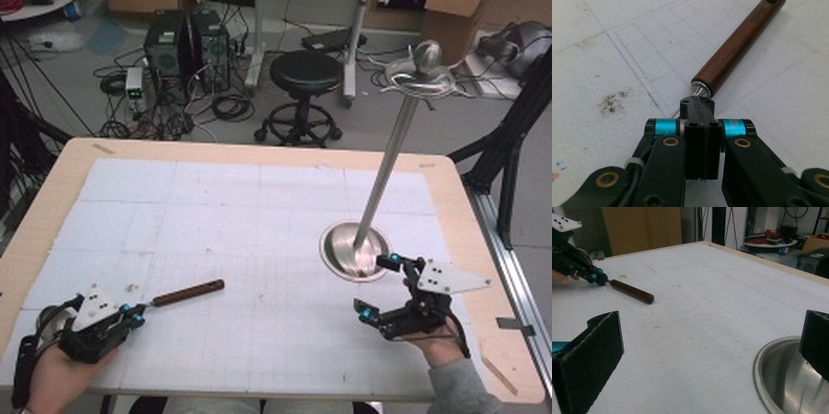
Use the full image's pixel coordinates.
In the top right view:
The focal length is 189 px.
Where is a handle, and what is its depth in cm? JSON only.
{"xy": [734, 52], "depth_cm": 12.8}
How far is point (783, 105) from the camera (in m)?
0.120
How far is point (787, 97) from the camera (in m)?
0.123
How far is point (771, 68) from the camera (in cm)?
13.7
